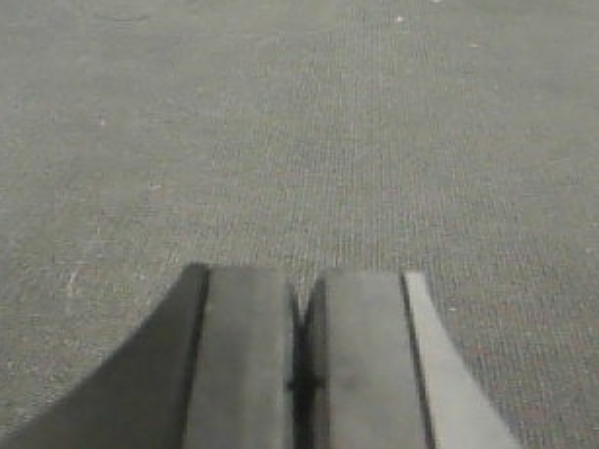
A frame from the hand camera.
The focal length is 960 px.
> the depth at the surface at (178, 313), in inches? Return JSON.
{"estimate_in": 4.1}
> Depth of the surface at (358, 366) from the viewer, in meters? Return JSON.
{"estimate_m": 0.096}
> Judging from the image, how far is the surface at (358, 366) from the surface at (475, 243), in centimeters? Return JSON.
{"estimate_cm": 34.6}
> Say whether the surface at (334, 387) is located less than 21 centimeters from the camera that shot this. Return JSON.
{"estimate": true}
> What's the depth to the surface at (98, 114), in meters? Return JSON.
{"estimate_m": 0.545}
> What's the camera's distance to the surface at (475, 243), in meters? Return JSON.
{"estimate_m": 0.434}
